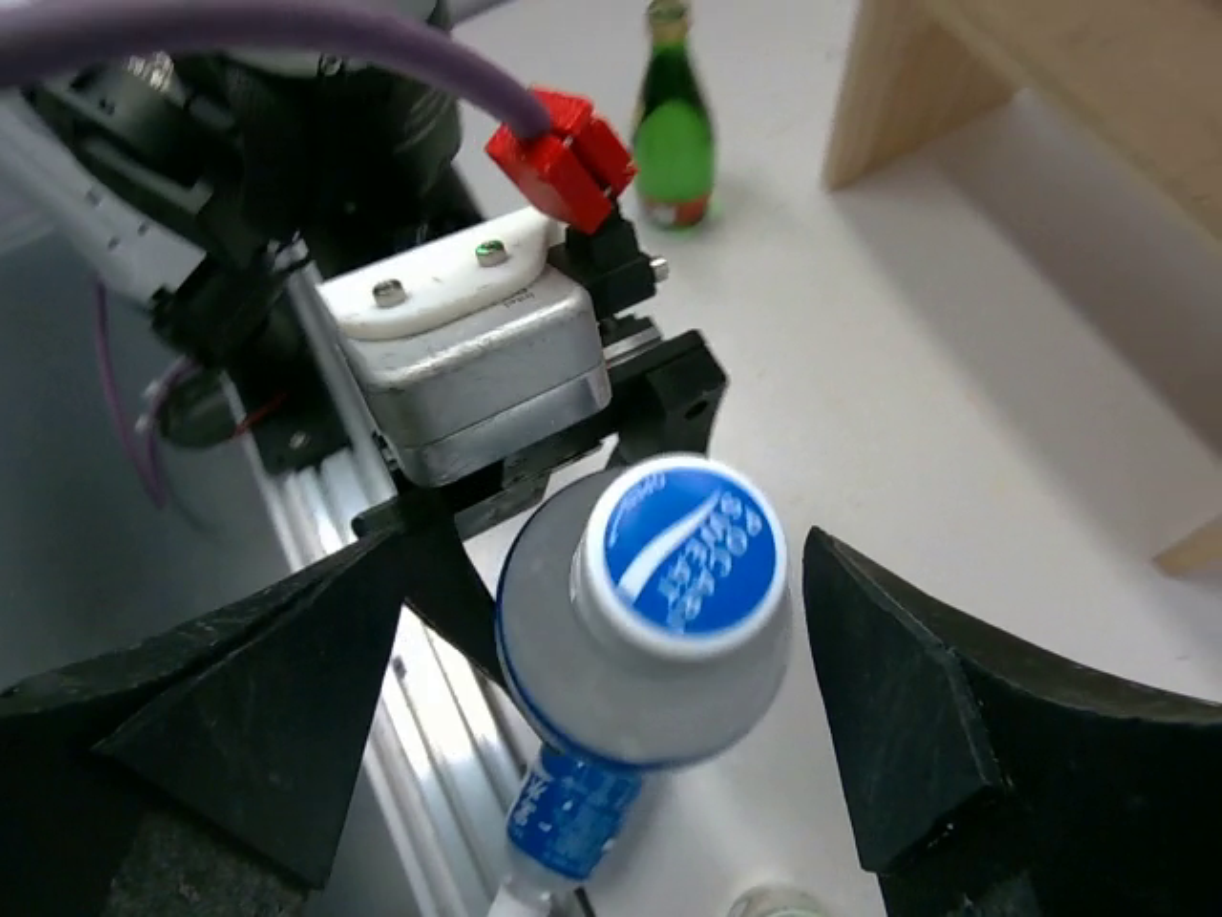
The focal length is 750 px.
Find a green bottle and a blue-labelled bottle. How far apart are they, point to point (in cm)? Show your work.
Green bottle: at (673, 132), depth: about 54.4 cm
Blue-labelled bottle: at (642, 597), depth: about 10.1 cm
Difference across the image: about 25.5 cm
Depth difference = 54.4 - 10.1 = 44.3 cm
Total distance = sqrt(difference across the image^2 + depth difference^2) = sqrt(25.5^2 + 44.3^2) = 51.1 cm
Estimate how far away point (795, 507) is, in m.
0.536
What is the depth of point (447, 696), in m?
0.504
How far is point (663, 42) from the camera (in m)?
0.490
